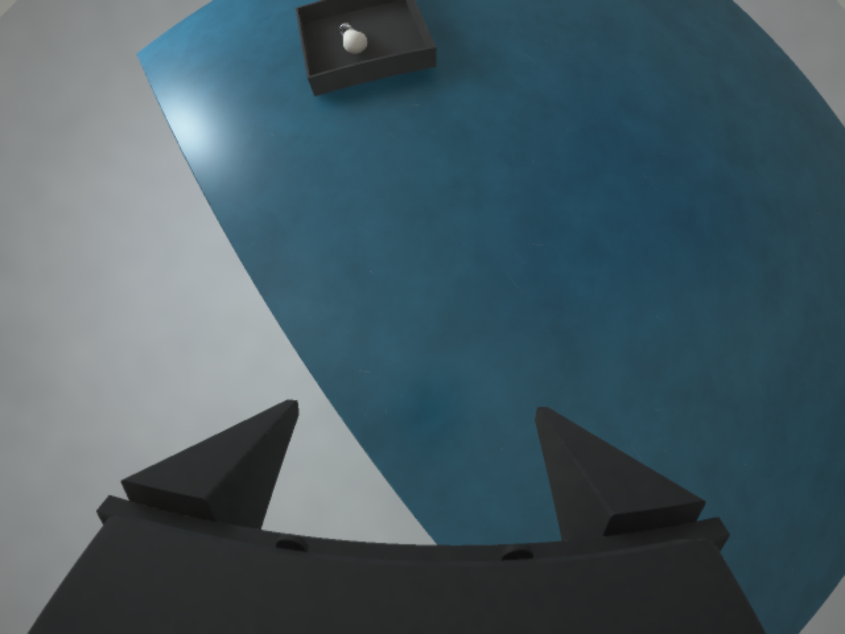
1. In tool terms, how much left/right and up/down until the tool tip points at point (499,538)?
Just 7.2 cm to the right and 26.0 cm down.
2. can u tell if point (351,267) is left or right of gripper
left
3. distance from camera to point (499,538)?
Roughly 36.4 cm.
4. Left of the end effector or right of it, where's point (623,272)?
It's right for point (623,272).
